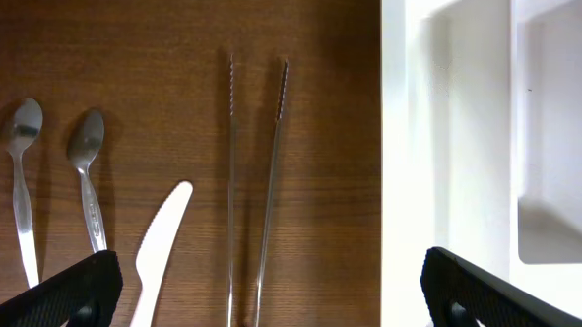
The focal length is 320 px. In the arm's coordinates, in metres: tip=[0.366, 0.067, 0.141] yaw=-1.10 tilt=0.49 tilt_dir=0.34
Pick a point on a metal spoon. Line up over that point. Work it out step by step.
Metal spoon: pixel (88, 137)
Spot straight below the gripper: (257, 203)
Offset right in the picture ~ -0.125 m
Offset up in the picture ~ 0.049 m
Picture right, in the arm's axes = (cos(yaw), sin(yaw)) = (cos(-1.10), sin(-1.10)) = (0.454, -0.891)
Picture up, in the arm's axes = (-sin(yaw), cos(yaw)) = (0.891, 0.454)
Move = offset right * picture right + offset up * picture up = -0.125 * (0.454, -0.891) + 0.049 * (0.891, 0.454) = (-0.013, 0.134) m
New position = tip + move = (0.366, 0.067) + (-0.013, 0.134) = (0.353, 0.201) m
Distance to move = sqrt((-0.013)**2 + 0.134**2) = 0.135 m
Lined up before the move (within 0.02 m)? 0.135 >= 0.02, so no
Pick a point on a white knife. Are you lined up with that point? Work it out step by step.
White knife: pixel (153, 255)
Spot straight below the gripper: (257, 203)
Offset right in the picture ~ -0.078 m
Offset up in the picture ~ -0.039 m
Picture right, in the arm's axes = (cos(yaw), sin(yaw)) = (cos(-1.10), sin(-1.10)) = (0.454, -0.891)
Picture up, in the arm's axes = (-sin(yaw), cos(yaw)) = (0.891, 0.454)
Move = offset right * picture right + offset up * picture up = -0.078 * (0.454, -0.891) + (-0.039) * (0.891, 0.454) = (-0.070, 0.052) m
New position = tip + move = (0.366, 0.067) + (-0.070, 0.052) = (0.296, 0.119) m
Distance to move = sqrt((-0.070)**2 + 0.052**2) = 0.087 m
Lined up (within 0.02 m)? 0.087 >= 0.02, so no
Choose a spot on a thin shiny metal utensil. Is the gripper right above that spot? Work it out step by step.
Thin shiny metal utensil: pixel (20, 129)
Spot straight below the gripper: (257, 203)
Offset right in the picture ~ -0.174 m
Offset up in the picture ~ 0.054 m
Picture right, in the arm's axes = (cos(yaw), sin(yaw)) = (cos(-1.10), sin(-1.10)) = (0.454, -0.891)
Picture up, in the arm's axes = (-sin(yaw), cos(yaw)) = (0.891, 0.454)
Move = offset right * picture right + offset up * picture up = -0.174 * (0.454, -0.891) + 0.054 * (0.891, 0.454) = (-0.031, 0.180) m
New position = tip + move = (0.366, 0.067) + (-0.031, 0.180) = (0.335, 0.247) m
Distance to move = sqrt((-0.031)**2 + 0.180**2) = 0.183 m
Lined up (within 0.02 m)? 0.183 >= 0.02, so no
